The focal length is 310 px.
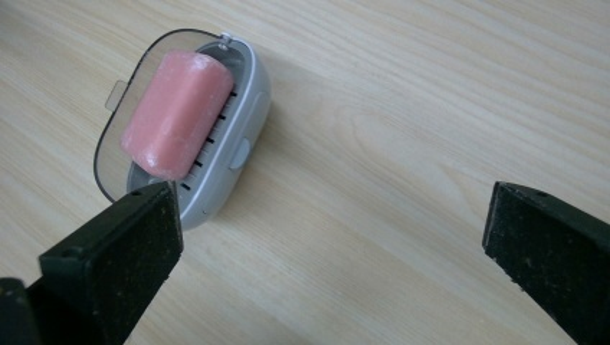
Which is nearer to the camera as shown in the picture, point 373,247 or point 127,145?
point 127,145

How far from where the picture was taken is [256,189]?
231 millimetres

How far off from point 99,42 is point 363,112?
0.238 m

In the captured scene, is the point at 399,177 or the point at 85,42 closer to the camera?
the point at 399,177

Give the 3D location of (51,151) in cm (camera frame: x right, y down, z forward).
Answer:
(-21.8, -1.8, 26.7)

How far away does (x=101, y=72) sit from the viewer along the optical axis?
0.269 meters

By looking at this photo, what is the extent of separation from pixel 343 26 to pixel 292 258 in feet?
0.582

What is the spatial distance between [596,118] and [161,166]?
278mm

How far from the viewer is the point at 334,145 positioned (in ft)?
0.742

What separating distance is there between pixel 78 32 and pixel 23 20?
0.060 metres

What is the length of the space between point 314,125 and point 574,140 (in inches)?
6.83

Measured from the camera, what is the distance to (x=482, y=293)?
20.1 centimetres

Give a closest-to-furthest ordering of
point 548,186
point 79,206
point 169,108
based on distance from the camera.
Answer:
point 169,108 → point 548,186 → point 79,206

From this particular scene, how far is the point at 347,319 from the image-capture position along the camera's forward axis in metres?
0.212

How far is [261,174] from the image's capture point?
0.232m

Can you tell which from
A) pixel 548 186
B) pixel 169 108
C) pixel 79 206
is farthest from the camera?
pixel 79 206

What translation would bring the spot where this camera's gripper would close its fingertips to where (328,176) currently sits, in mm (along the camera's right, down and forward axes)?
(8, -4, 112)

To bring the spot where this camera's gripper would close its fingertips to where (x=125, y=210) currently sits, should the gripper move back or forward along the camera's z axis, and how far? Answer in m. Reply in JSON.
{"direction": "back", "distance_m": 0.040}

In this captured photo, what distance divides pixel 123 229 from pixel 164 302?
19.8 centimetres

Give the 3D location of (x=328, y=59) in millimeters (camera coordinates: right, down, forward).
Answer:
(18, -86, 238)

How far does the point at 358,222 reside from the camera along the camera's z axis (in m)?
0.218

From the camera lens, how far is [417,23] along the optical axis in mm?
231

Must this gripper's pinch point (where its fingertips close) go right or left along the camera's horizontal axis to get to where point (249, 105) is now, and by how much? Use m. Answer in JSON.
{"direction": "left", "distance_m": 0.042}

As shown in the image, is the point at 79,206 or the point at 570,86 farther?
the point at 79,206

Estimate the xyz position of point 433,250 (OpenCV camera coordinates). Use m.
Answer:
(0.087, 0.053, 0.209)

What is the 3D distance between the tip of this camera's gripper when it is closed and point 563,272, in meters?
0.067

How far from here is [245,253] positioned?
0.744 ft
